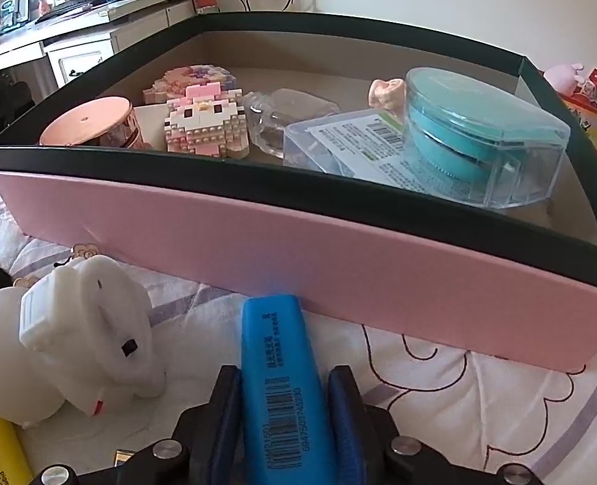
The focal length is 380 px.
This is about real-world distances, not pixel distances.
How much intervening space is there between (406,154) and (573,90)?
1.152m

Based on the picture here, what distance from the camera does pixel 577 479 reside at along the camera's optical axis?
83 mm

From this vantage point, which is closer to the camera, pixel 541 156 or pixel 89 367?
pixel 89 367

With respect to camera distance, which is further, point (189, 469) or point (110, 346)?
point (110, 346)

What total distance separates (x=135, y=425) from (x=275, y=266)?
0.070 metres

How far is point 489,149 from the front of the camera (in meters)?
0.107

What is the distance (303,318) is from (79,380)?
0.259 feet

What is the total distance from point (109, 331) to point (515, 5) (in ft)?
4.406

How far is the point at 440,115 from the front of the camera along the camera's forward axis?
0.378ft

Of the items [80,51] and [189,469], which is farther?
[80,51]

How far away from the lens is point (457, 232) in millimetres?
95

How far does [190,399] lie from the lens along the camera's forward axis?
4.37 inches

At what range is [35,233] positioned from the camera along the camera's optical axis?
162mm

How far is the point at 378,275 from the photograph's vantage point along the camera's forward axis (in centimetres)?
11.2

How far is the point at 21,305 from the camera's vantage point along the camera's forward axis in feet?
0.299

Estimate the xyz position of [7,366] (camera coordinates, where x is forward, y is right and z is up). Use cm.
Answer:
(8.2, -8.6, -3.4)

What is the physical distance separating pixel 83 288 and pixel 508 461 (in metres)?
0.138

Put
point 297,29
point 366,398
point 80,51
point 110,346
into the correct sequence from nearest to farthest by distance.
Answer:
point 110,346 < point 366,398 < point 297,29 < point 80,51

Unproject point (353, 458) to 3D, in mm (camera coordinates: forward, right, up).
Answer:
(70, 12, -45)

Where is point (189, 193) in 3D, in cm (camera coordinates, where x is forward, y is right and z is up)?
(11.3, -3.4, 1.6)

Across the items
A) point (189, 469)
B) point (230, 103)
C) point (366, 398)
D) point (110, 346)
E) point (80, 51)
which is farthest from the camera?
point (80, 51)

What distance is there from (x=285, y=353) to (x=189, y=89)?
0.161 meters

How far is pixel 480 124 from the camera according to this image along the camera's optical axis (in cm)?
10.7
